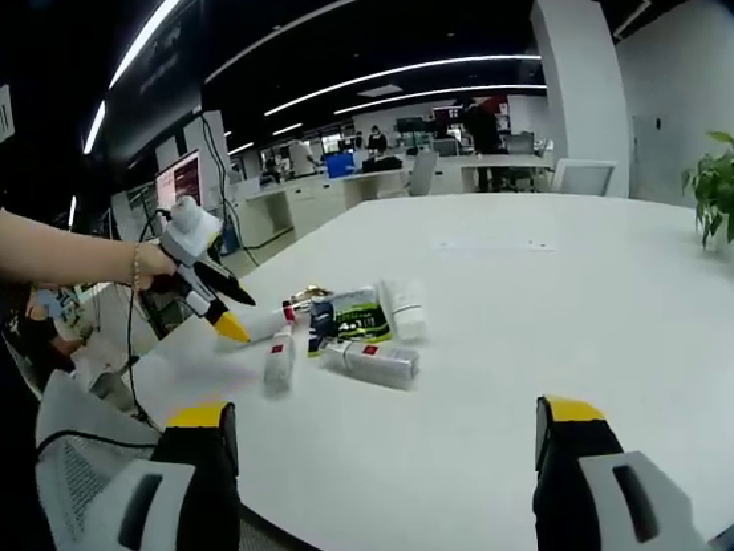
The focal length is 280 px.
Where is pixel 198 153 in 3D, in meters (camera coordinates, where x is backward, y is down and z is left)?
(-0.597, -0.324, 0.452)

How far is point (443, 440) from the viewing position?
0.710 ft

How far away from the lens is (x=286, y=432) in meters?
0.257

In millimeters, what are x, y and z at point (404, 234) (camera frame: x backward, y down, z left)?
(-748, -111, -99)

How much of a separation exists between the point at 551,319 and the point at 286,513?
386 mm

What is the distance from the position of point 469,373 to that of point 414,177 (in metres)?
2.189

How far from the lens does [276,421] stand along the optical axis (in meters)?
0.273

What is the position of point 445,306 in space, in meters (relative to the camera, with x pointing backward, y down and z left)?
(-0.409, 0.046, -0.117)

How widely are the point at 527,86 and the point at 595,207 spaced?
598.5 cm

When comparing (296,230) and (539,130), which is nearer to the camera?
(296,230)

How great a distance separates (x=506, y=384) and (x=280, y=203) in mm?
4098

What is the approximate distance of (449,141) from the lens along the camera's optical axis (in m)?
3.628

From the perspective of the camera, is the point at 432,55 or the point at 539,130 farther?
the point at 539,130

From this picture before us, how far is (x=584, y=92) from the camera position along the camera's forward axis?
1586 mm

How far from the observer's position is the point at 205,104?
1.489ft

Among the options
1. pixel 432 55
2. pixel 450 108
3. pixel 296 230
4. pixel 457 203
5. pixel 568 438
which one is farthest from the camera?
pixel 450 108

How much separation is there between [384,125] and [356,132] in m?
0.623

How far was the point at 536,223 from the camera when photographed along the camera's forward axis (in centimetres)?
64.3

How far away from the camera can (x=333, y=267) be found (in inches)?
25.08

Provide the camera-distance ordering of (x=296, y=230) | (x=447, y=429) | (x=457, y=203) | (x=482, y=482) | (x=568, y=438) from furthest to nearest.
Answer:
(x=296, y=230) > (x=457, y=203) > (x=447, y=429) > (x=482, y=482) > (x=568, y=438)

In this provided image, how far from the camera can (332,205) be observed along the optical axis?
286.4 centimetres

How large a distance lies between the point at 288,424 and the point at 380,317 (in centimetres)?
20.6
